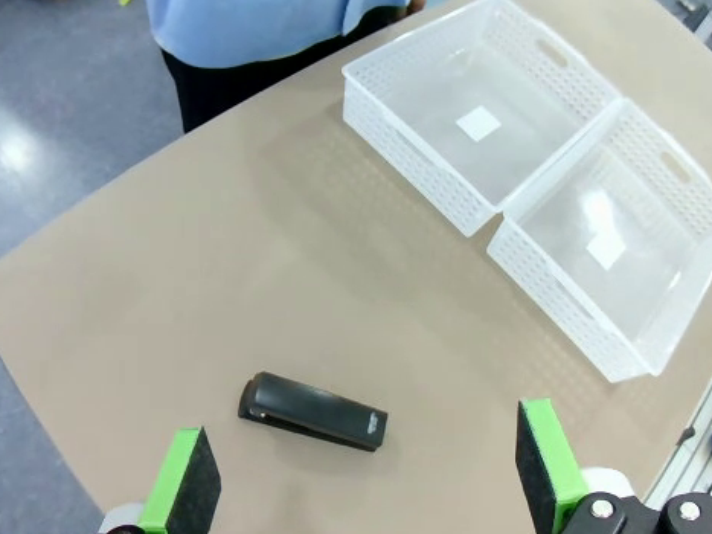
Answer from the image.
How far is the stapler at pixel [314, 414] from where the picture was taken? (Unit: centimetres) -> roughly 41.3 centimetres
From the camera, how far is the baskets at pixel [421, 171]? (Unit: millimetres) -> roughly 544 millimetres
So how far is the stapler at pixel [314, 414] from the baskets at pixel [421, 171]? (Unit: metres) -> roughly 0.268 metres
